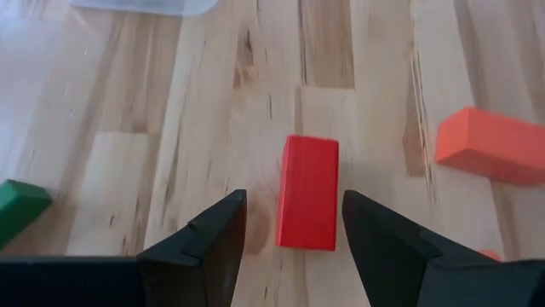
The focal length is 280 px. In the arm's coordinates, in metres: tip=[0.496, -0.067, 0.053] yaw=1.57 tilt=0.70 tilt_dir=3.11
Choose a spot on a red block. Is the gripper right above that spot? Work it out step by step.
Red block: at (307, 203)
Going straight down, the gripper lands at: (293, 215)
Offset right in the picture ~ 0.008 m
Offset up in the picture ~ 0.006 m
Picture right, in the arm's axes = (cos(yaw), sin(yaw)) = (cos(1.57), sin(1.57)) = (0.001, 1.000)
Picture up, in the arm's axes = (-sin(yaw), cos(yaw)) = (-1.000, 0.001)
Move = offset right * picture right + offset up * picture up = 0.008 * (0.001, 1.000) + 0.006 * (-1.000, 0.001) = (-0.006, 0.008) m
New position = tip + move = (0.496, -0.067) + (-0.006, 0.008) = (0.490, -0.059) m
Length of the move = sqrt((-0.006)**2 + 0.008**2) = 0.010 m
Lined up (within 0.02 m)? 0.010 < 0.02, so yes
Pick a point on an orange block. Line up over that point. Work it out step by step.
Orange block: at (494, 158)
Going straight down, the gripper lands at: (293, 215)
Offset right in the picture ~ 0.117 m
Offset up in the picture ~ 0.033 m
Picture right, in the arm's axes = (cos(yaw), sin(yaw)) = (cos(1.57), sin(1.57)) = (0.001, 1.000)
Picture up, in the arm's axes = (-sin(yaw), cos(yaw)) = (-1.000, 0.001)
Move = offset right * picture right + offset up * picture up = 0.117 * (0.001, 1.000) + 0.033 * (-1.000, 0.001) = (-0.033, 0.117) m
New position = tip + move = (0.496, -0.067) + (-0.033, 0.117) = (0.463, 0.050) m
Length of the move = sqrt((-0.033)**2 + 0.117**2) = 0.122 m
Lined up before the move (within 0.02 m)? 0.122 >= 0.02, so no
